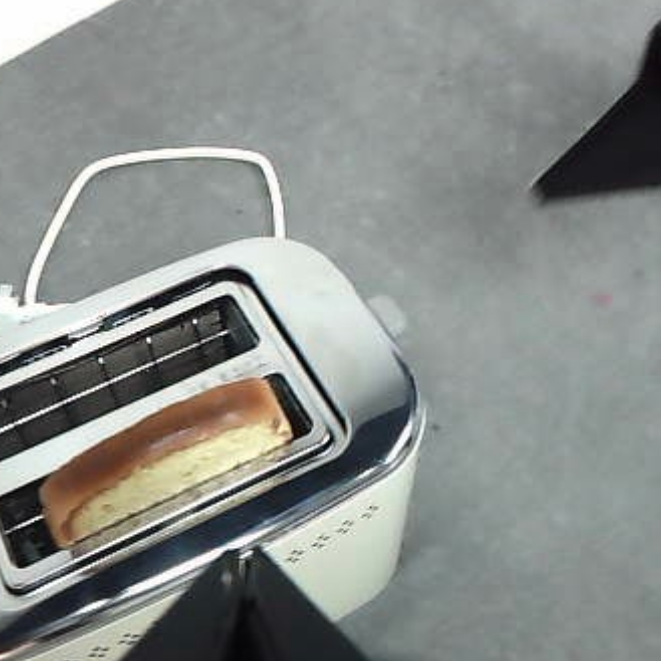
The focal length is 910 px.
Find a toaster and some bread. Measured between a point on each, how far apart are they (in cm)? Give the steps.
Toaster: pixel (11, 617), depth ≈ 35.5 cm
Bread: pixel (234, 422), depth ≈ 35.9 cm
Difference across the image ≈ 11.5 cm
Depth difference = 35.9 - 35.5 = 0.4 cm
Straight-line distance = sqrt(difference across the image^2 + depth difference^2) = sqrt(11.5^2 + 0.4^2) = 11.5 cm
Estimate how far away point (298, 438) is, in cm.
39.9
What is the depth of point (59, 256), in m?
0.691
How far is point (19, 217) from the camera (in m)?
0.717
